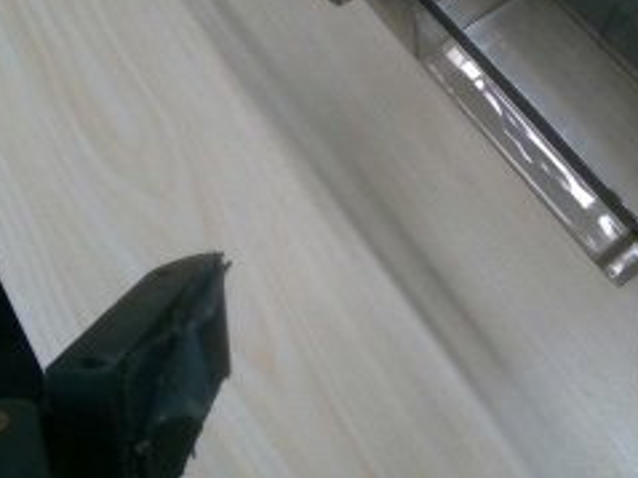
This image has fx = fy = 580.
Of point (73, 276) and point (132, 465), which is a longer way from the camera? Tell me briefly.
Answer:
Of point (73, 276) and point (132, 465), the more remote from the camera is point (73, 276).
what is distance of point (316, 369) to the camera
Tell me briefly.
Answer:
Point (316, 369) lies at roughly 0.189 meters from the camera.
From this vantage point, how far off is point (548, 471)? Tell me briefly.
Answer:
In camera coordinates, point (548, 471) has a depth of 0.172 meters.
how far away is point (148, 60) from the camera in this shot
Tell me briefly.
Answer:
In camera coordinates, point (148, 60) has a depth of 0.237 meters.
